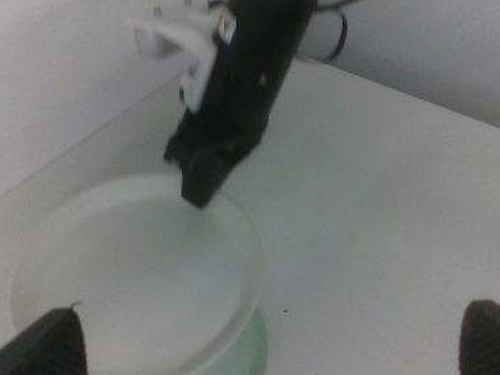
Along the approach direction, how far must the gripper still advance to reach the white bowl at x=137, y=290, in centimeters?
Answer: 33
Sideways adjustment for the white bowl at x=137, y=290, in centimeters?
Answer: left by 10
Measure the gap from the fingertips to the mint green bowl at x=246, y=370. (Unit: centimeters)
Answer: 44
